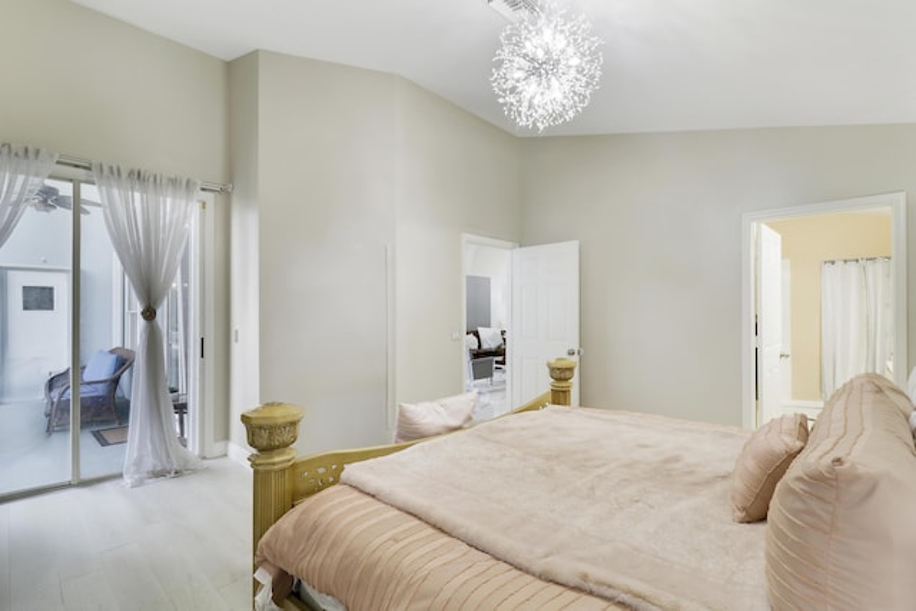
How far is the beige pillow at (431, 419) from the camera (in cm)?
222.9
